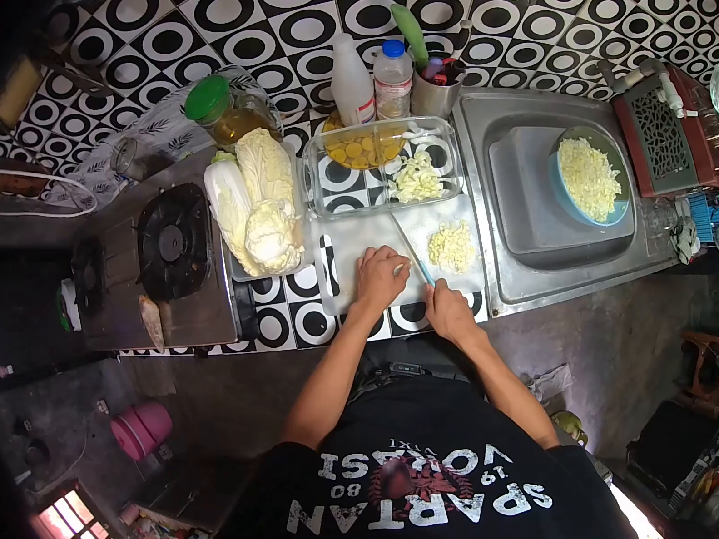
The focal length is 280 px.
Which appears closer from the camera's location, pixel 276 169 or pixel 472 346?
pixel 472 346

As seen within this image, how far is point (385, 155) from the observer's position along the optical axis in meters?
0.527

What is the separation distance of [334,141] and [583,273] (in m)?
0.628

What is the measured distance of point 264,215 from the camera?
0.397 metres

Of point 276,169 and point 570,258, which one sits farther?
point 570,258

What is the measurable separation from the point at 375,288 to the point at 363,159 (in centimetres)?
26.3

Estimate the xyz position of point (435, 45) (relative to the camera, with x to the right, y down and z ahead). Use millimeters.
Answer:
(122, -406, 372)

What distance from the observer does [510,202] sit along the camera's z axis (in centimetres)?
54.5

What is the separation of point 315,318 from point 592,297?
1.571 meters

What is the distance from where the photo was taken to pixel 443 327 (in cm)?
42.6

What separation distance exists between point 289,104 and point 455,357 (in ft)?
2.069

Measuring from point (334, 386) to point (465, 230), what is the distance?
0.368 meters

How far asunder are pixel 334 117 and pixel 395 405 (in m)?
0.562

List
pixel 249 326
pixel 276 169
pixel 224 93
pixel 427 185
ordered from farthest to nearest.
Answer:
1. pixel 249 326
2. pixel 427 185
3. pixel 276 169
4. pixel 224 93

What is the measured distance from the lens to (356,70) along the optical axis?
1.152 feet

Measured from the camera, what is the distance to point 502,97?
19.51 inches

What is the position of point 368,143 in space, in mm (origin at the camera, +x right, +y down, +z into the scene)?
(13, -254, 527)

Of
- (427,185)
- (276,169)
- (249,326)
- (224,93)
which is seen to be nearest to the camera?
(224,93)

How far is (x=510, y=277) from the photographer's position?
20.05 inches

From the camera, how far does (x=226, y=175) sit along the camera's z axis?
0.398 meters

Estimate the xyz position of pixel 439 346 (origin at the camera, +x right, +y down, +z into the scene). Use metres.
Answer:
(0.159, 0.155, 0.531)

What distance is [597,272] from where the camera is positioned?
47.8 centimetres
